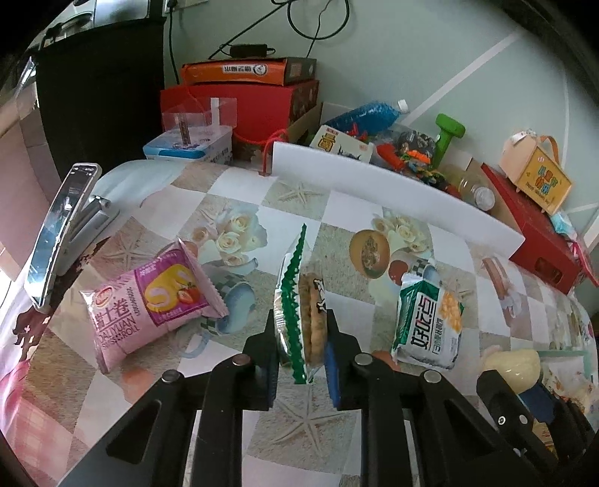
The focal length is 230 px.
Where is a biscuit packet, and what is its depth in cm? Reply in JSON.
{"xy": [300, 299], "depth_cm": 9.6}
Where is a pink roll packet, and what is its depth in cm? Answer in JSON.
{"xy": [149, 303], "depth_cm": 11.8}
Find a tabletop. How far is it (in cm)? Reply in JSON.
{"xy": [336, 220], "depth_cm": 21.8}
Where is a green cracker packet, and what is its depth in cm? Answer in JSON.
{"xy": [427, 318], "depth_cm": 14.5}
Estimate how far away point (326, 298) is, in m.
0.17
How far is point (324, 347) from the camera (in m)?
0.09
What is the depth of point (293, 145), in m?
0.26
